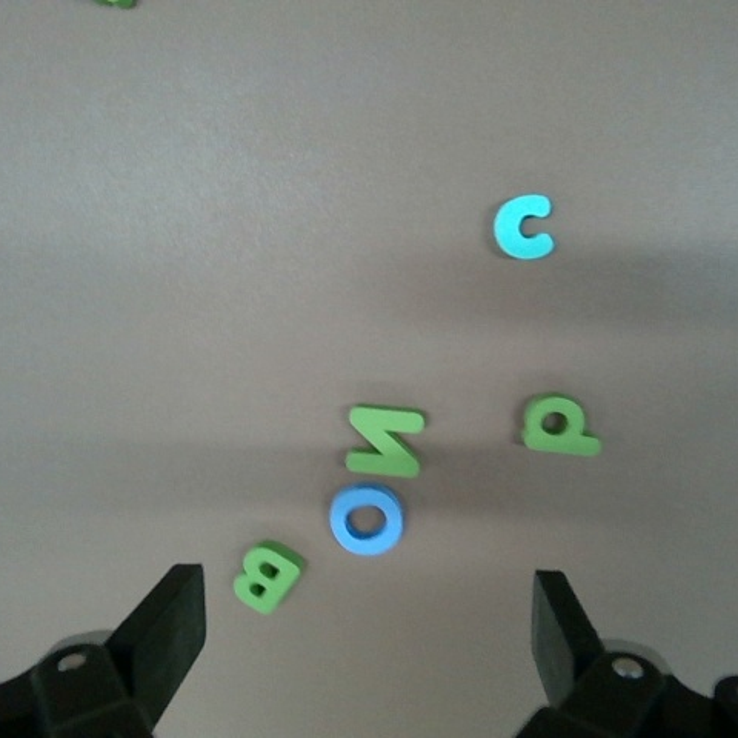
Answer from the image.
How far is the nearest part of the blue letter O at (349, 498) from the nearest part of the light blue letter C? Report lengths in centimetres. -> 11.2 cm.
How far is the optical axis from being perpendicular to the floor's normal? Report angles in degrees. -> 76 degrees.
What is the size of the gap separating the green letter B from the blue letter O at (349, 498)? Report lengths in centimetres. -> 2.2 cm.
